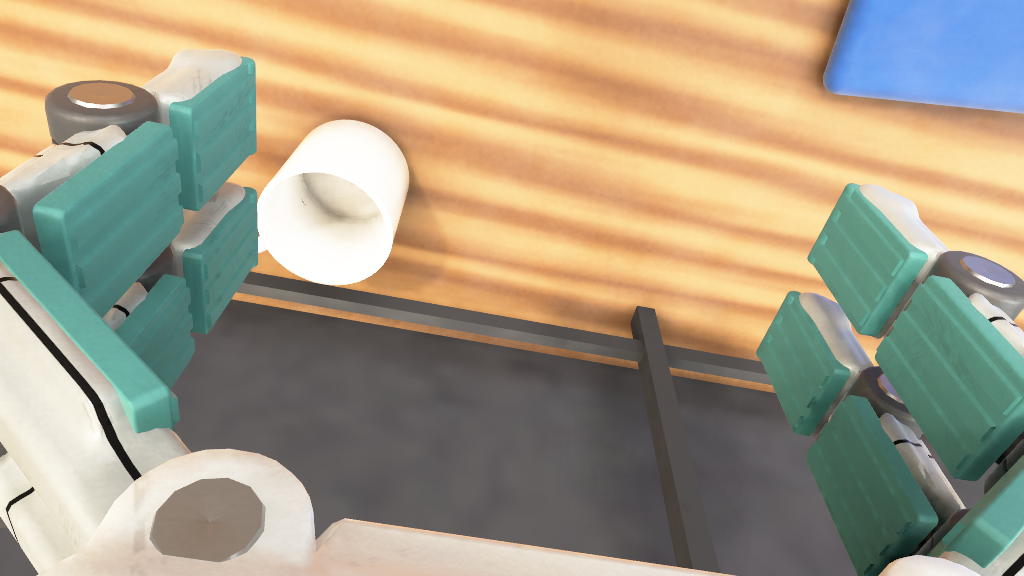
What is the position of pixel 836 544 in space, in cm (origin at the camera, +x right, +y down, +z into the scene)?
(24.3, 19.2, 50.7)

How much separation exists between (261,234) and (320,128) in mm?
92

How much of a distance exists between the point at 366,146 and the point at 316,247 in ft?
0.280

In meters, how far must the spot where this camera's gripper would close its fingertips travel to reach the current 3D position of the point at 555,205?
0.391

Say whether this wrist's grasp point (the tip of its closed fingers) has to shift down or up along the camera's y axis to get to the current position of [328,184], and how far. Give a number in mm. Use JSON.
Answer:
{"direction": "up", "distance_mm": 66}

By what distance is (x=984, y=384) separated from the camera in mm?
97

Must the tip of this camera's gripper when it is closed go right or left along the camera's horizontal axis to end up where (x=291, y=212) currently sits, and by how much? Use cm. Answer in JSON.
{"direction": "left", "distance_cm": 16.6}

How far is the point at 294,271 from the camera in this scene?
1.534ft

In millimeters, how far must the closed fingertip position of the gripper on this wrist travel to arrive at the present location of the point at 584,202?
392

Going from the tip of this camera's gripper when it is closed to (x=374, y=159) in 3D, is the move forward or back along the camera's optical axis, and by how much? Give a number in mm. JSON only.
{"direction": "forward", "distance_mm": 313}

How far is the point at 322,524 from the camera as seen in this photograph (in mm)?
436

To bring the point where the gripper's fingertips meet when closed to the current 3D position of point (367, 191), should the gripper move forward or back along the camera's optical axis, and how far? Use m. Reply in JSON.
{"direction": "forward", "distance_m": 0.283}

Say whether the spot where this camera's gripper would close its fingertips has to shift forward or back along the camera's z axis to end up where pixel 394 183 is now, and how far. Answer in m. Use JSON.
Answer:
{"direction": "forward", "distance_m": 0.322}

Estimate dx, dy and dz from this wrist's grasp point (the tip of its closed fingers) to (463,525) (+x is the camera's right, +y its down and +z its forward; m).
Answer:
(-0.038, 0.174, 0.308)

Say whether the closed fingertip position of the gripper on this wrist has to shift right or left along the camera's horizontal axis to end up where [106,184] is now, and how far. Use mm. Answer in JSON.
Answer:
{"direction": "left", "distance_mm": 57}

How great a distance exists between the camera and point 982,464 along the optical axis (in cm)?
9.9

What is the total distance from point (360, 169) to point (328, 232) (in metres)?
0.094

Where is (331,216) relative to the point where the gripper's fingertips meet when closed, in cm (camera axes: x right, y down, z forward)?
(-14.8, -4.2, 38.5)

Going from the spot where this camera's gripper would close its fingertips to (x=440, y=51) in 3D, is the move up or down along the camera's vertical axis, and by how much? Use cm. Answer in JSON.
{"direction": "up", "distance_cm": 15.0}

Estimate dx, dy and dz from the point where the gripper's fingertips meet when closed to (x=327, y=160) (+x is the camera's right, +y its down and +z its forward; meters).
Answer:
(-0.123, -0.067, 0.284)
